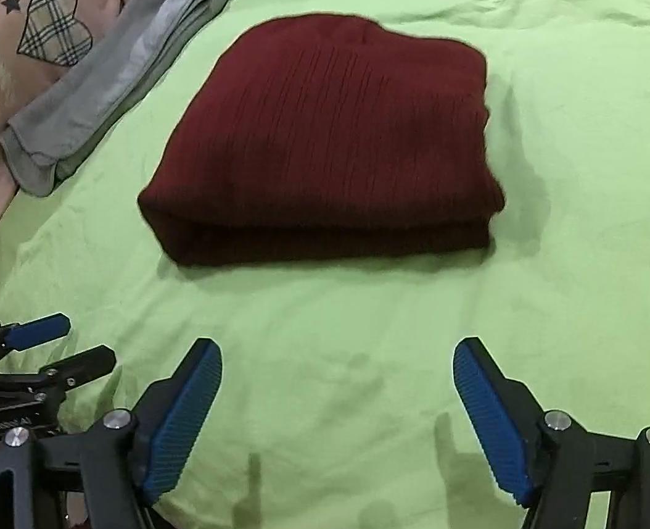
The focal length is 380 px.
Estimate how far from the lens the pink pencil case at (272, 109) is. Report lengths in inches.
no pink pencil case in this image
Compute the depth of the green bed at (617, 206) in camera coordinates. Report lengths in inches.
6.2in
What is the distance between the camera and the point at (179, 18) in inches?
21.0in
